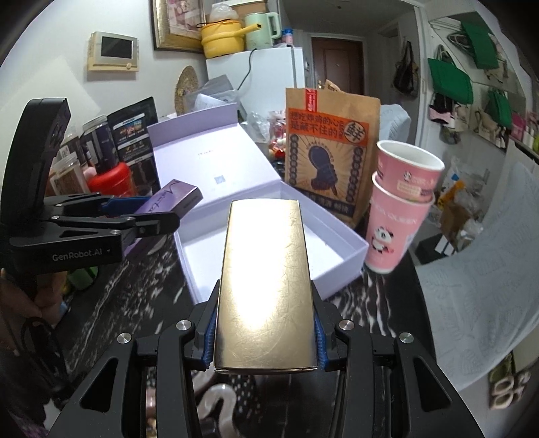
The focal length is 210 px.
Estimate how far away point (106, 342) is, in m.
0.203
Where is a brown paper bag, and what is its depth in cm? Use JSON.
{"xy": [332, 129], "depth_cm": 27.6}
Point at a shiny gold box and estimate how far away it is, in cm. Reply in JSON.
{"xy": [264, 333], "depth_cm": 8.1}
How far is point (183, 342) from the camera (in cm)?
6.8
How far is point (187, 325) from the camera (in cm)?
7.5
